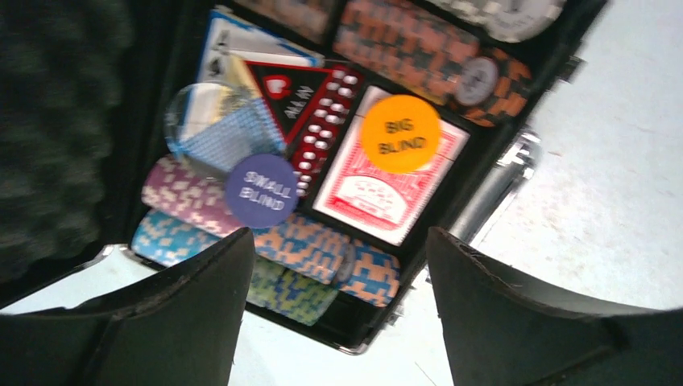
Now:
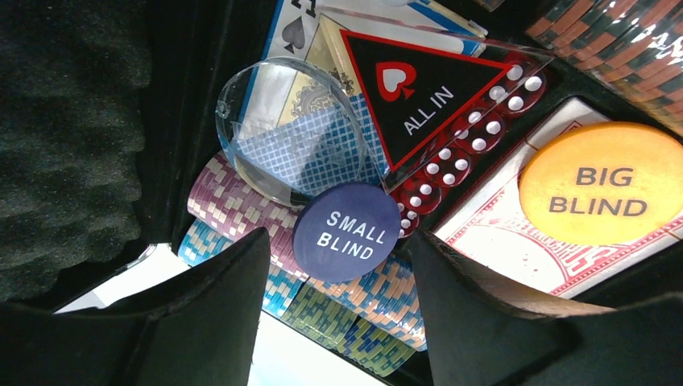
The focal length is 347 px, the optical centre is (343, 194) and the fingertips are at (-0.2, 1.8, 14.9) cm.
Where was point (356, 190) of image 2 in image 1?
[264, 157]
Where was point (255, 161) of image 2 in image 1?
[195, 153]
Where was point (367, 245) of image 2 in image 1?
[278, 199]
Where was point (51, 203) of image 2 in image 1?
[38, 192]
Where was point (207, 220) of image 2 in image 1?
[159, 203]
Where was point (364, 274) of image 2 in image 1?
[278, 223]
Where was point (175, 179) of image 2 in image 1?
[132, 180]
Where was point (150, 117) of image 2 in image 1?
[117, 129]
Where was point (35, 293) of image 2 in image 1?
[9, 279]
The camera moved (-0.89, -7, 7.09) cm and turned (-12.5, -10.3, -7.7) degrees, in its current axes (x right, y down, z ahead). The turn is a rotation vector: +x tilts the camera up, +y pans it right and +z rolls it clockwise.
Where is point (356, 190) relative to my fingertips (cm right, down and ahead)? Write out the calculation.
In image 1: (264, 157)
Lens distortion: small
Without the rotation = (264, 157) rotated by (12.5, 10.3, 7.7) degrees = (336, 73)
Shift in y = 73 - 190 = -117 px
Pixels from centre = 73 - 194 = -121 px
Depth = (focal length · move down - pixels from centre · move ahead) / shift = (347 · (-7) - (-121) · 7.09) / (-117) = (-2429 - (-857.89)) / (-117) = -1571.11 / (-117) = 13.4 cm
Right of the camera = (x - centre x) · depth / focal length = (356 - 343) · 13.4 / 347 = 0.5 cm
Down from the camera = (y - centre y) · depth / focal length = (190 - 194) · 13.4 / 347 = -0.2 cm
From the fingertips = (right, down, depth) - fingertips = (0.5, -0.2, 13.4) - (-0.2, 1.8, 14.9) = (0.7, -2.0, -1.5) cm
If I closed now, would that point be between the fingertips? no
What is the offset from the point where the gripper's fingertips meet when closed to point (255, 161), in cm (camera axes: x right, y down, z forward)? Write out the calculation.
In image 1: (195, 153)
Lens distortion: small
Without the rotation = (195, 153) rotated by (12.5, 10.3, 7.7) degrees = (270, 62)
Shift in y = 62 - 161 = -99 px
Pixels from centre = 62 - 194 = -132 px
Depth = (focal length · move down - pixels from centre · move ahead) / shift = (347 · (-7) - (-132) · 7.09) / (-99) = (-2429 - (-935.88)) / (-99) = -1493.12 / (-99) = 15.1 cm
Right of the camera = (x - centre x) · depth / focal length = (255 - 343) · 15.1 / 347 = -3.8 cm
Down from the camera = (y - centre y) · depth / focal length = (161 - 194) · 15.1 / 347 = -1.4 cm
From the fingertips = (right, down, depth) - fingertips = (-3.8, -1.4, 15.1) - (-0.2, 1.8, 14.9) = (-3.6, -3.2, 0.2) cm
If I closed now, would that point be between the fingertips? no
